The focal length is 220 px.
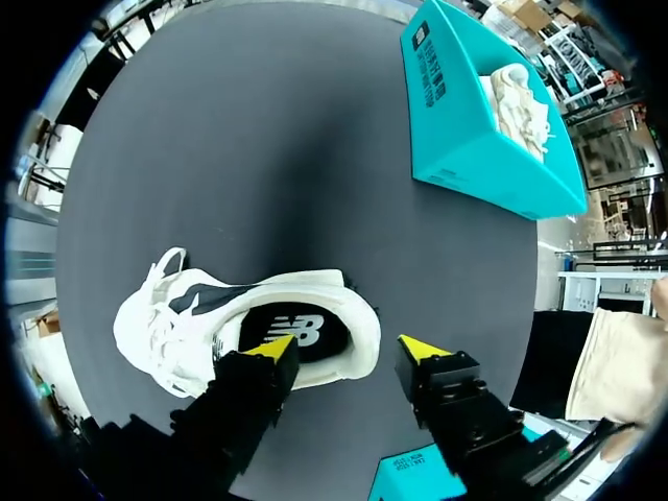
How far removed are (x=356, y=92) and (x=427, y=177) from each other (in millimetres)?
159

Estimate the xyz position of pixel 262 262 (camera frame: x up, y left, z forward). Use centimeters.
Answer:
(-0.6, 8.9, 21.5)

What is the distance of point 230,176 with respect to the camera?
20.7cm

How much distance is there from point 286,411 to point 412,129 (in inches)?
15.83

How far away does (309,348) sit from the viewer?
17.8 centimetres

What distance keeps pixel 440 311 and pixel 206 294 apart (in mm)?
266

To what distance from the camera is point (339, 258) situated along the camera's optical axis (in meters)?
0.234

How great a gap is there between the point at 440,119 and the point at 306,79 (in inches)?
7.51

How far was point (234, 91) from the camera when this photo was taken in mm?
205

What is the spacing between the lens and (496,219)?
0.296m

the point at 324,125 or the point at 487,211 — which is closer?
the point at 324,125

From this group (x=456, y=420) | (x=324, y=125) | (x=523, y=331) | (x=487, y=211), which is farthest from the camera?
(x=523, y=331)

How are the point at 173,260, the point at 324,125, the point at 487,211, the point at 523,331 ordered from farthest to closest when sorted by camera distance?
1. the point at 523,331
2. the point at 487,211
3. the point at 324,125
4. the point at 173,260

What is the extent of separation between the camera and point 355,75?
24.5 cm

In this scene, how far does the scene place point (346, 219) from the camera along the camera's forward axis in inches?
9.33

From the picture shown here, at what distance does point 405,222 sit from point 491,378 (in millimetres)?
329

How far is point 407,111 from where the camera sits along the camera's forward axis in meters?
0.262

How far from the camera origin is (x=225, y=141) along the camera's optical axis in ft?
0.673

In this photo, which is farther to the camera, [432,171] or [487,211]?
[487,211]

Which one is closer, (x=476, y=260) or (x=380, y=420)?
(x=380, y=420)

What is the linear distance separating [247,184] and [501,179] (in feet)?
0.956

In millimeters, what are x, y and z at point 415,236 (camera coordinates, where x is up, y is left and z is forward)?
(25, -82, 257)

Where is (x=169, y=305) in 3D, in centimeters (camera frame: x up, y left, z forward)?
(-4.1, 15.4, 13.9)
